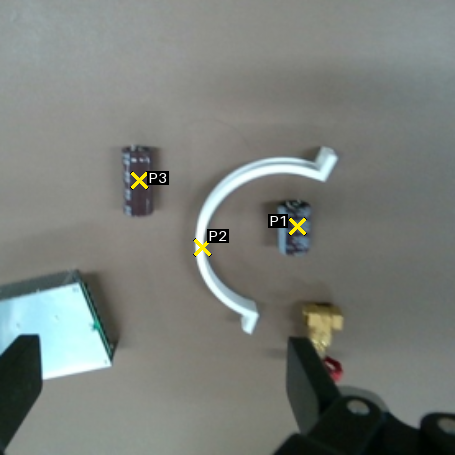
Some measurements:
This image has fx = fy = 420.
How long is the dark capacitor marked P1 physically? 5.1 centimeters
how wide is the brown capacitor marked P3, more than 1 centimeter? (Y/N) Y
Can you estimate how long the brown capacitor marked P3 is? 6.4 centimeters
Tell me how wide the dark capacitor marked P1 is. 3.2 centimeters
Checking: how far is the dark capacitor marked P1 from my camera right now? 38.4 centimeters
